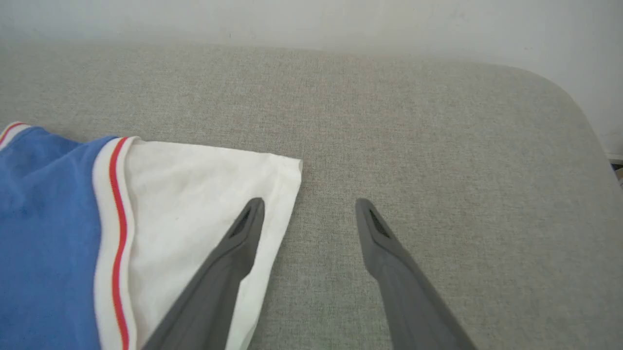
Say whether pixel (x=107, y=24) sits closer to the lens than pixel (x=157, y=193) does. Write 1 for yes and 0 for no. 0
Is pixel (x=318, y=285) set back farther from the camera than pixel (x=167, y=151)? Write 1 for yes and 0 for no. 0
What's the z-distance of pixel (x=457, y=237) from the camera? approximately 6.7 inches
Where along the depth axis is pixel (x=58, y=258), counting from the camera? approximately 5.5 inches
